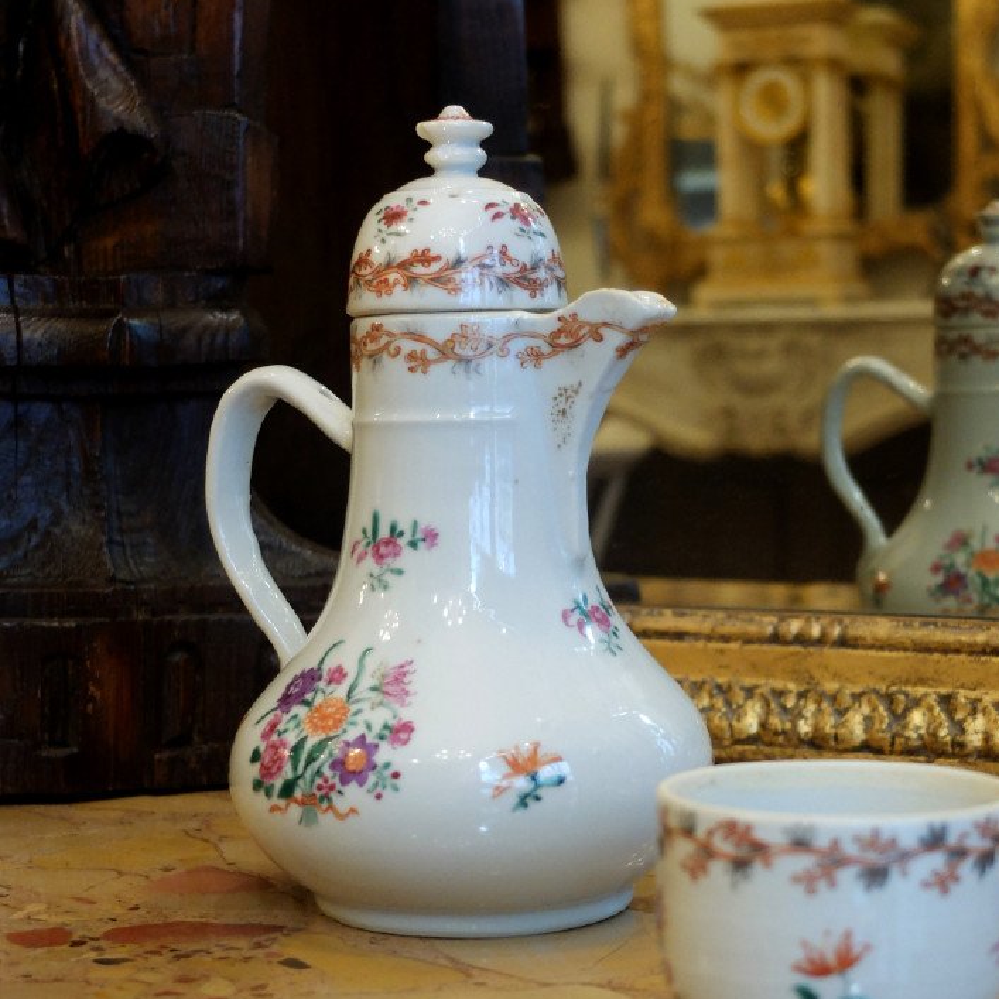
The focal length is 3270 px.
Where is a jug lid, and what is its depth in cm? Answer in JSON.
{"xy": [455, 236], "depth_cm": 80.2}
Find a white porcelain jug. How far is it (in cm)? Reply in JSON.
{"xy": [458, 589], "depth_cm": 80.6}
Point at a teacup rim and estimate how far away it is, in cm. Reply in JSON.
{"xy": [834, 775], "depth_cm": 71.7}
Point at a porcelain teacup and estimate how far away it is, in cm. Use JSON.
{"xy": [838, 913], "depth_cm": 65.5}
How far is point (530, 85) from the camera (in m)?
1.136
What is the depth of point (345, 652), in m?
0.809
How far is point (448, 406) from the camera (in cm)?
81.1
